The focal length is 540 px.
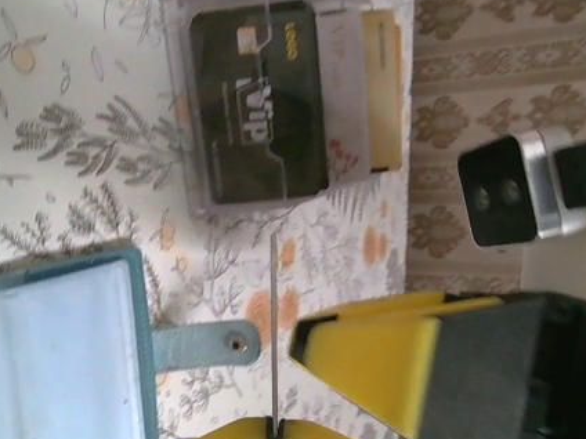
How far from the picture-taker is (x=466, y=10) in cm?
70.8

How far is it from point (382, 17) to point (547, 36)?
445 mm

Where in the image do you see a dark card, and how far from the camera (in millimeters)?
[259, 112], 262 millimeters

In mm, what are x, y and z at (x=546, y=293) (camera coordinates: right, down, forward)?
(77, 23, 167)

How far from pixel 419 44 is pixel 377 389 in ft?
2.159

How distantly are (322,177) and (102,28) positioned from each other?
123 millimetres

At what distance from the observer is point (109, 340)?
8.25 inches

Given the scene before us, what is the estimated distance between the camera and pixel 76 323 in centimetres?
19.3

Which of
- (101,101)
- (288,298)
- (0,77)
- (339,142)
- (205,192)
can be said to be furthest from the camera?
(288,298)

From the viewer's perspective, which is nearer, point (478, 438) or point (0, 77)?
point (478, 438)

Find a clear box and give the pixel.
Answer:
[346,84]

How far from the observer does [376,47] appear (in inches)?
12.11

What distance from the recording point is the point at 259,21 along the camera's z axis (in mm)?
253

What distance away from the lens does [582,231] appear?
0.635ft

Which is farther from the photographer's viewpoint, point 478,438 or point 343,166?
point 343,166

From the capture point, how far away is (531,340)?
6.25 inches

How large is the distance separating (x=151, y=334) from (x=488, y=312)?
145 millimetres

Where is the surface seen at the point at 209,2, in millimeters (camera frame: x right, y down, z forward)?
(-39, -101, 254)

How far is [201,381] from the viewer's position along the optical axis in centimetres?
27.9
